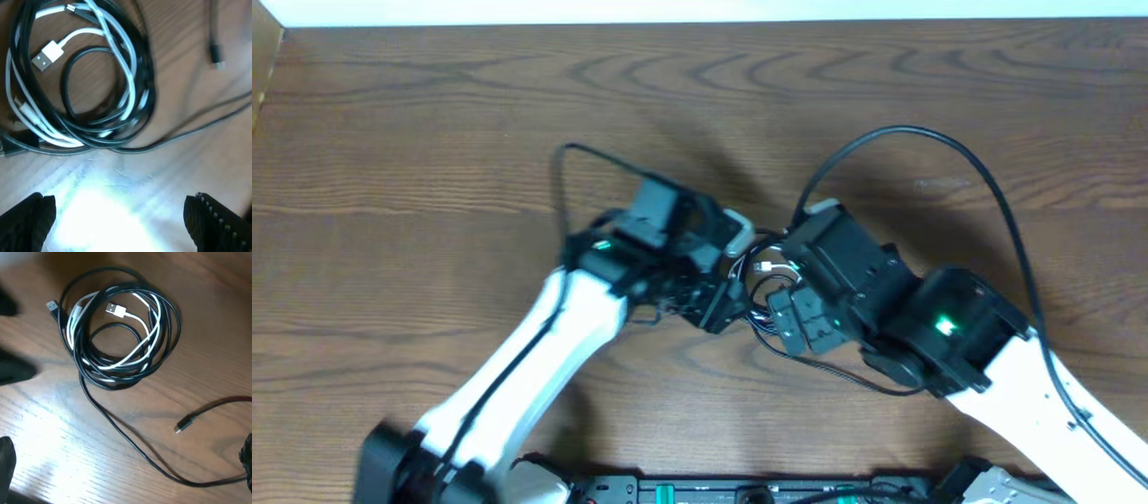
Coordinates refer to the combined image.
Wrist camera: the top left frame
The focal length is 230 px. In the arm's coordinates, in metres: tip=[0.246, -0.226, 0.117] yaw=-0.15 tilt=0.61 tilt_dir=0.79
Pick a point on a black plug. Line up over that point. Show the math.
Black plug: pixel (0, 146)
Where the gripper would land: (66, 165)
Gap right in the picture ≈ -0.056 m
Gap up in the picture ≈ 0.019 m
Picture right, in the arm's axes = (cos(yaw), sin(yaw)) = (cos(-0.15), sin(-0.15)) = (0.989, -0.149)
Picture up, in the arm's axes = (-sin(yaw), cos(yaw)) = (0.149, 0.989)
Move = gap right × picture right + gap up × picture up = -0.056 × (0.989, -0.149) + 0.019 × (0.149, 0.989) = (-0.053, 0.027) m
Target = tip + move = (0.246, -0.226) + (-0.053, 0.027) = (0.193, -0.199) m
Length of the move = √((-0.053)² + 0.027²) = 0.059 m
Lined up before the move (within 0.02 m)? 0.059 ≥ 0.02, so no
